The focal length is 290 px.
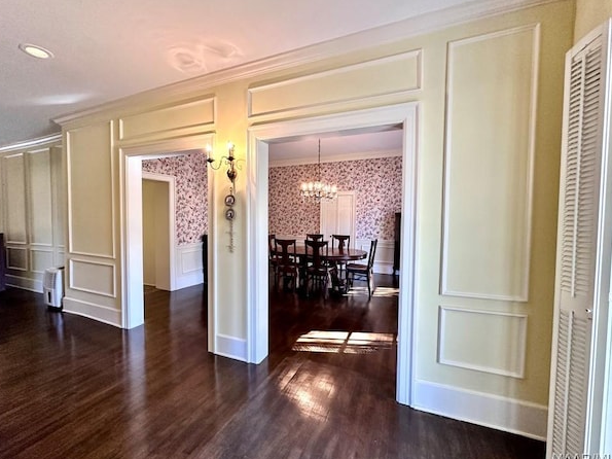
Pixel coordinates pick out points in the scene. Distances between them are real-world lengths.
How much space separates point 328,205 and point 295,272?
9.18ft

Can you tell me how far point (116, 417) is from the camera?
202 cm

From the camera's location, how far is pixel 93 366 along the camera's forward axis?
269 cm

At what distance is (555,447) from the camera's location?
1.61m

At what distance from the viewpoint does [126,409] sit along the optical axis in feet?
6.92

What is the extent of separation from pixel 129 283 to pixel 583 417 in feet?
13.6

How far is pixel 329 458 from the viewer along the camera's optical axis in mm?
1710

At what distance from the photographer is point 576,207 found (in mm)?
1486

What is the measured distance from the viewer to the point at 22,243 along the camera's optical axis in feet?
18.0

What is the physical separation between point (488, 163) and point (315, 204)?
19.4ft

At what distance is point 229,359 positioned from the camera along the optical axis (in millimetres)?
2849

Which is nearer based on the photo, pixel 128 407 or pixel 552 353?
pixel 552 353

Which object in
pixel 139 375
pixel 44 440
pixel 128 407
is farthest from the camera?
pixel 139 375

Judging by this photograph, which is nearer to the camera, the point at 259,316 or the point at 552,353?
the point at 552,353

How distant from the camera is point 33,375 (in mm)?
2527

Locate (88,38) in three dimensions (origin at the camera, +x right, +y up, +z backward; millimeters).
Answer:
(-1676, 1471, -2148)

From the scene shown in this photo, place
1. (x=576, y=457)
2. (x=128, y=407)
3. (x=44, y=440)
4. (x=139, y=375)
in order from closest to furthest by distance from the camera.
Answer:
(x=576, y=457) < (x=44, y=440) < (x=128, y=407) < (x=139, y=375)

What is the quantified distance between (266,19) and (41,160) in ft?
18.1

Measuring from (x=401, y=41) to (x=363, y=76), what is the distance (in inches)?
13.4

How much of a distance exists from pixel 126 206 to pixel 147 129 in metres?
0.99

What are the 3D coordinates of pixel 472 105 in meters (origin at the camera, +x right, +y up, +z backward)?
(1.12, 0.84, -1.97)

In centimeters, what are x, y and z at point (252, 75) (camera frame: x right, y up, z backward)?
(-50, 143, -264)

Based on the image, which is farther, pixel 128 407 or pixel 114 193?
pixel 114 193
